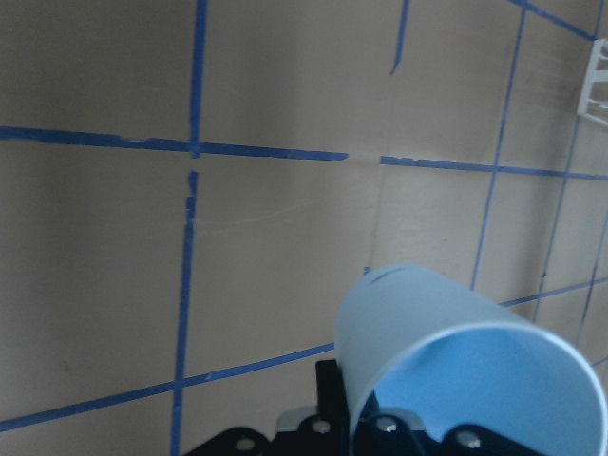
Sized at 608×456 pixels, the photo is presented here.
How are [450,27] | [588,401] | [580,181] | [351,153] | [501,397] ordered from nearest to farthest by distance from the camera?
[588,401] < [501,397] < [351,153] < [450,27] < [580,181]

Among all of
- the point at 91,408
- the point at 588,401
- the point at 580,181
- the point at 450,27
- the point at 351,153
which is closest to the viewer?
the point at 588,401

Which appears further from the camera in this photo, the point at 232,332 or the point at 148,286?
the point at 232,332

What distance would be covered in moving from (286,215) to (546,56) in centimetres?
53.5

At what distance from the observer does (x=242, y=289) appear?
469mm

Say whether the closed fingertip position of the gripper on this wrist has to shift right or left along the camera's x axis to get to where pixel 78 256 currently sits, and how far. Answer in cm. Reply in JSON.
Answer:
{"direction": "left", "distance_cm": 20.3}

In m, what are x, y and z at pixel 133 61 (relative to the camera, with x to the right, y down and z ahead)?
(-0.142, -0.139, 0.362)

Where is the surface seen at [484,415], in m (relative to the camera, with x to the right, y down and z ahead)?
(0.064, 0.067, 0.159)

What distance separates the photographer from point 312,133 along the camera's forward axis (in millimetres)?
478

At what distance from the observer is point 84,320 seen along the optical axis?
1.253 ft

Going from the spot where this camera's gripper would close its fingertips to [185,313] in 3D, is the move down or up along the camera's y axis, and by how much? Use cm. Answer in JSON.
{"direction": "down", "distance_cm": 2.6}

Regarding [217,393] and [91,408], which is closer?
[91,408]

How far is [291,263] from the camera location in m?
0.499

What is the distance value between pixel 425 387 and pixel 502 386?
3.1cm

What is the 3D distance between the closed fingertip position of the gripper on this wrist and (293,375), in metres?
0.396

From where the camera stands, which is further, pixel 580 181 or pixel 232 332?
pixel 580 181

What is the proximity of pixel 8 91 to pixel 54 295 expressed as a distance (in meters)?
0.162

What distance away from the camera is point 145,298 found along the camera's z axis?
41.0 cm

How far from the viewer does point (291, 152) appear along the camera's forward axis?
0.468m

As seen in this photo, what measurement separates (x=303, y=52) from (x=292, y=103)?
52 mm

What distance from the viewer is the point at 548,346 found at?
0.135 meters

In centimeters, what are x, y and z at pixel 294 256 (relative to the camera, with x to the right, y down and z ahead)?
(-1.4, 3.0, 49.9)

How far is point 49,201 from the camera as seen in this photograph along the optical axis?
34.8 cm

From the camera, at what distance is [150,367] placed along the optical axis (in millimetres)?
427

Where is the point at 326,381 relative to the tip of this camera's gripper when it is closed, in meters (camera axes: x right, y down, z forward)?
(-0.006, -0.009, -0.020)

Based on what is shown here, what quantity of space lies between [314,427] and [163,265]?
1.084 feet

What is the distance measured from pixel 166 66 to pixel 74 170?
0.383ft
